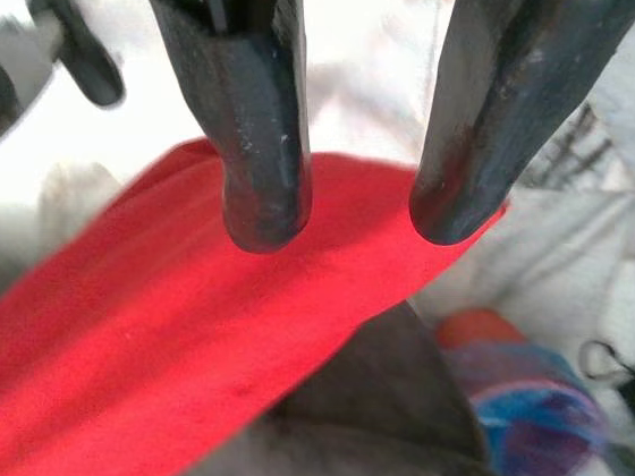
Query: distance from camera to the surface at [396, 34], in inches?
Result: 26.8 inches
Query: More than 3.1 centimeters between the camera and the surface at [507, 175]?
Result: yes
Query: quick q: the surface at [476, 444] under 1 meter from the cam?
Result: yes
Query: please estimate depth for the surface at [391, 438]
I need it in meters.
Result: 0.429 meters
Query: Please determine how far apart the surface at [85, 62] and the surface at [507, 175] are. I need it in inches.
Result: 27.8 inches
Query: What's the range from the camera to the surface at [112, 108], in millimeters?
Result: 702 millimeters
